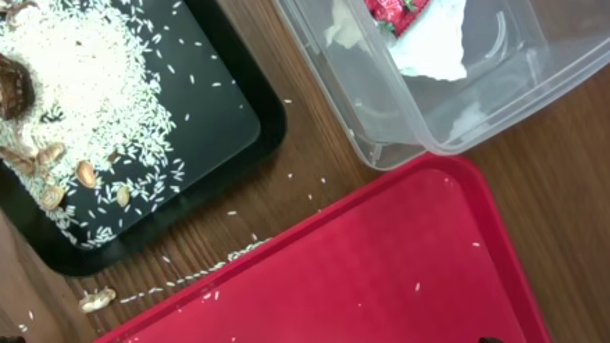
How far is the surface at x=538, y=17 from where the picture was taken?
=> 392 mm.
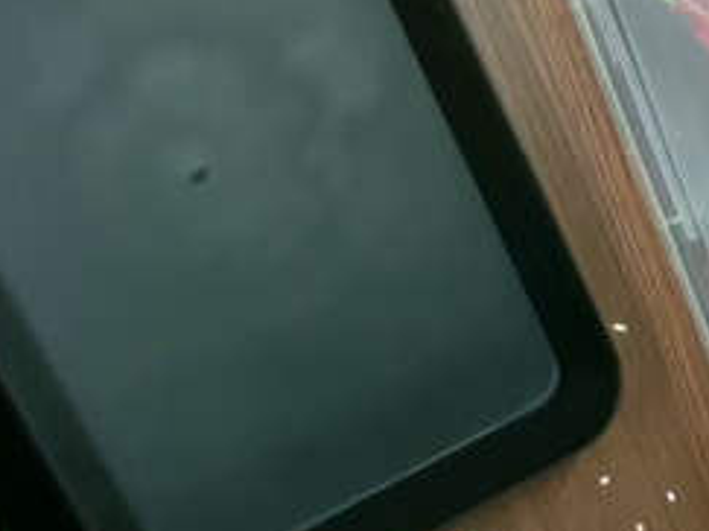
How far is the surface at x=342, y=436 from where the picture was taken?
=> 331 mm.
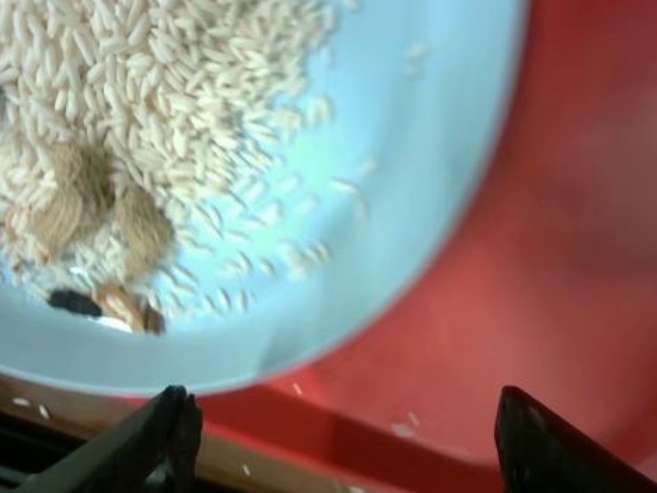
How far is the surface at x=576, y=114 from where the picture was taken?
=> 105 mm.
